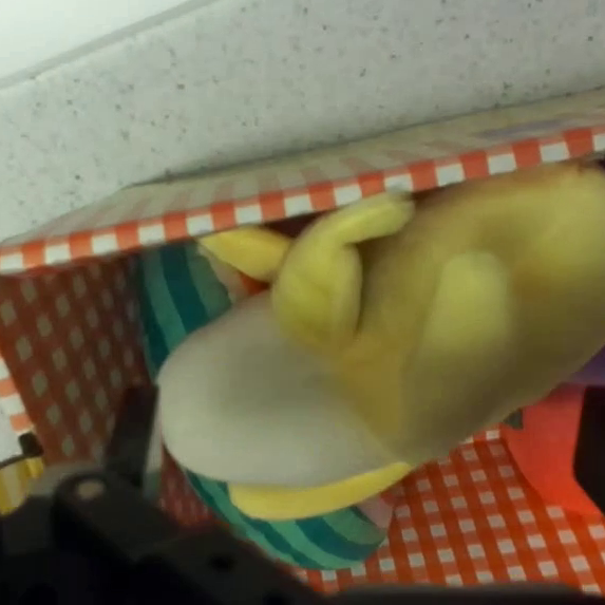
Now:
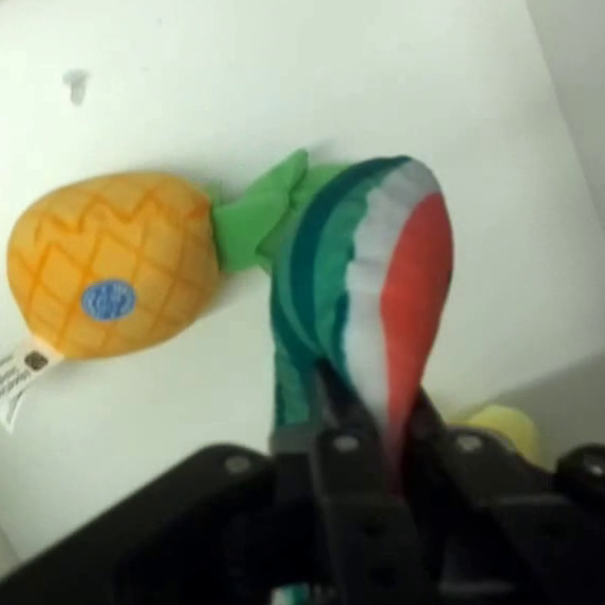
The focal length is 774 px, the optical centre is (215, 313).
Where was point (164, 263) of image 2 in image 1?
out of view
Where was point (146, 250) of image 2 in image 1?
out of view
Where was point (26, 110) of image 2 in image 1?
out of view
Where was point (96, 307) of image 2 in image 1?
out of view
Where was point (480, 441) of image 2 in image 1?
on the gripper
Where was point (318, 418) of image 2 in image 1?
on the gripper
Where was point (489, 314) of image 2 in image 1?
out of view
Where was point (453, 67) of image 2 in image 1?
out of view
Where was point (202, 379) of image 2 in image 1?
out of view
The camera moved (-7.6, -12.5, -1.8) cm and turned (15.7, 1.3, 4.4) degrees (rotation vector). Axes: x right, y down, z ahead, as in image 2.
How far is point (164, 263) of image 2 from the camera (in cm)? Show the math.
In image 1: out of view, so can't triangulate
Estimated depth: about 34.0 cm
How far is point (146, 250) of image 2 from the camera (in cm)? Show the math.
In image 1: out of view, so can't triangulate
Estimated depth: about 33.6 cm
